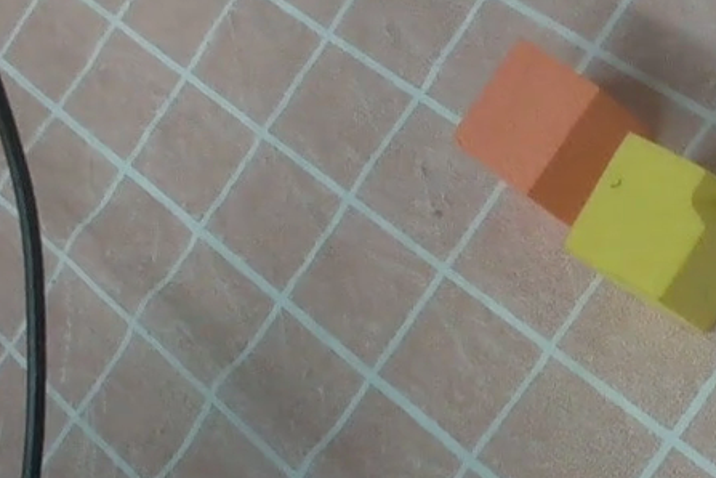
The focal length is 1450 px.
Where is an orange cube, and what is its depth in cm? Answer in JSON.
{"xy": [547, 125], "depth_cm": 40.2}
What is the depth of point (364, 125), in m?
0.491
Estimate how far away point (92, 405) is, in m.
0.529
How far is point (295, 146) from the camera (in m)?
0.506
